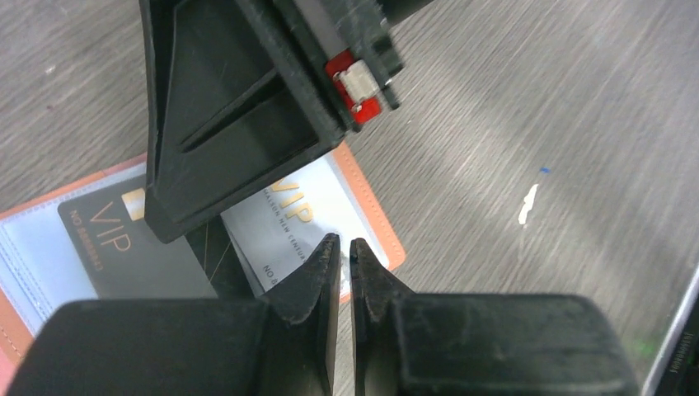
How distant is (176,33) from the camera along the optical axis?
0.335 ft

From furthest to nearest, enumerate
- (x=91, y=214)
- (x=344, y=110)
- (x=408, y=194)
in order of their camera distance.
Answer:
(x=408, y=194), (x=91, y=214), (x=344, y=110)

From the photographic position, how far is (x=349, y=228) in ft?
0.566

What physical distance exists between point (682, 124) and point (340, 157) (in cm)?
29.9

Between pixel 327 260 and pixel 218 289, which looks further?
pixel 218 289

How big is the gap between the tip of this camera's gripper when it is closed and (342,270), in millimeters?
25

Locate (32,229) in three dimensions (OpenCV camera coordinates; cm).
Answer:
(-12.1, 1.1, 13.4)

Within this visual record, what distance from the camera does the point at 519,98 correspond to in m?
0.230

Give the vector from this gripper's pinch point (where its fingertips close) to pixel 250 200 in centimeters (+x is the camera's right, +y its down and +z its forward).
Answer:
(-4.1, -1.8, 1.0)

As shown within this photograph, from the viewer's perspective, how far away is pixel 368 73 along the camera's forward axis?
0.085m

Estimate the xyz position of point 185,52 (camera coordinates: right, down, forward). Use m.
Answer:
(-0.048, -0.043, 0.103)

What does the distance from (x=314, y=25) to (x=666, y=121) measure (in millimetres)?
322

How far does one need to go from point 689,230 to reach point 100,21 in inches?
16.13

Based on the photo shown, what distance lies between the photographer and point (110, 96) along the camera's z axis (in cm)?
15.2

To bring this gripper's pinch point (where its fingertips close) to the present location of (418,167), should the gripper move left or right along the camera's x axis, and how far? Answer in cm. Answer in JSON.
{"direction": "right", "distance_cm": 4.1}

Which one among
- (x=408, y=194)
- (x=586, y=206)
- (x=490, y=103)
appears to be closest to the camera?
(x=408, y=194)

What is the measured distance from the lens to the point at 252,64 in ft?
0.331

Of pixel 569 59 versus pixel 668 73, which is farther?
pixel 668 73

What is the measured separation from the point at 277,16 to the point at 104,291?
12.4 cm

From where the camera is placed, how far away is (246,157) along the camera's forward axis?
111mm

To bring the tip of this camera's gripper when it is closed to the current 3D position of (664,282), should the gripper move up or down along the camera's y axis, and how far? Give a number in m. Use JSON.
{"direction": "down", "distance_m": 0.044}

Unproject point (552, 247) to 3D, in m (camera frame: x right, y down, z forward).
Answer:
(0.132, 0.031, 0.230)

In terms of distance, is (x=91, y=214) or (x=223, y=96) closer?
(x=223, y=96)

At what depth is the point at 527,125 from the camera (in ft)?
0.757

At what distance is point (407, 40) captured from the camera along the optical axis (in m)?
0.205

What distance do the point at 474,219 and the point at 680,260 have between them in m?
0.195

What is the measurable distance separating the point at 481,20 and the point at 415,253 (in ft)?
0.505
